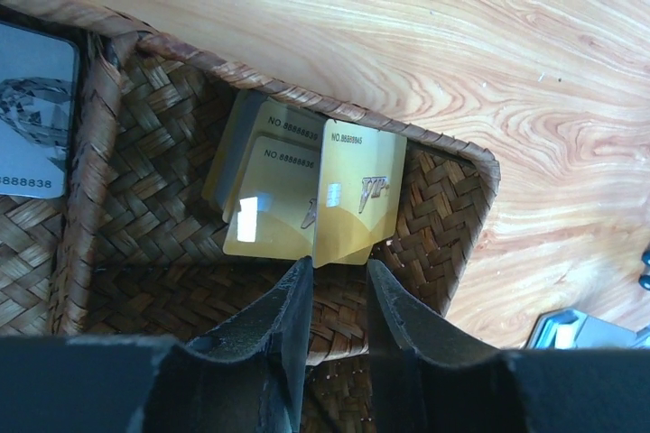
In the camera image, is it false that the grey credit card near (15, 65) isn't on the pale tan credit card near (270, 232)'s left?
Yes.

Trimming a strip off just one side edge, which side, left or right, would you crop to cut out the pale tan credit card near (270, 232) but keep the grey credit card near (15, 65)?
Right.

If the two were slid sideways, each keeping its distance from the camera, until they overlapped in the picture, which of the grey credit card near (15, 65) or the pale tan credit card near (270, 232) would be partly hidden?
The pale tan credit card.

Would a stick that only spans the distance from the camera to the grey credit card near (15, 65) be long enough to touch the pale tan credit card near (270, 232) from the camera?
No.

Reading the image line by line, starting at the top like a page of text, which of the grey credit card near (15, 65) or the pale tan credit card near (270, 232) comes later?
The pale tan credit card.

